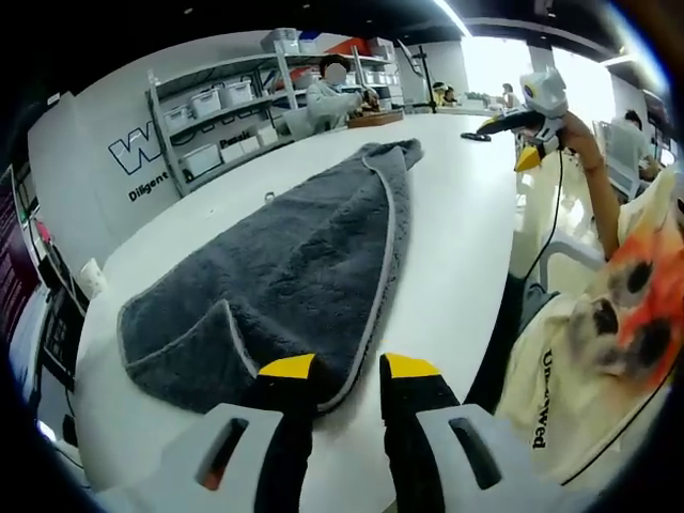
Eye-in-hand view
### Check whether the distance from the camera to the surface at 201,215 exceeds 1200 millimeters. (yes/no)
No

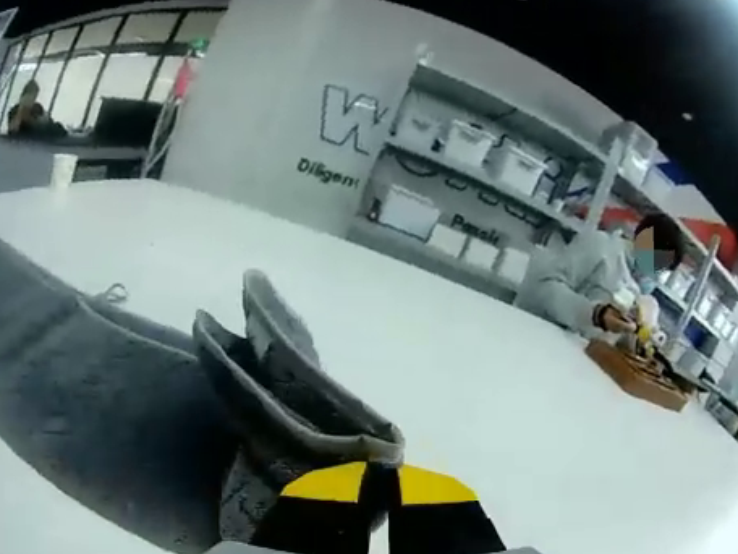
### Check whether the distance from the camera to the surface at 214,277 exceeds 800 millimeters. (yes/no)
No

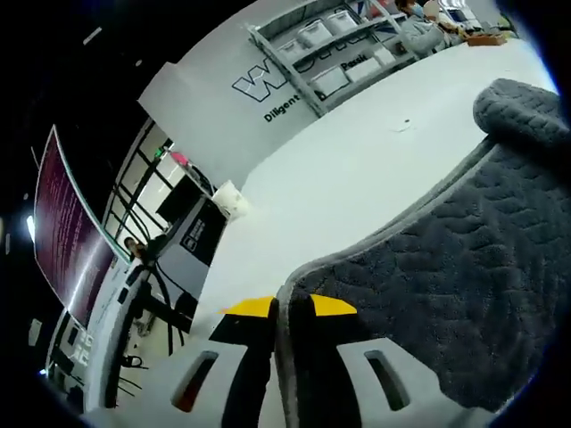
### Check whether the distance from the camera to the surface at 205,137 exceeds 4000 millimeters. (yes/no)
No

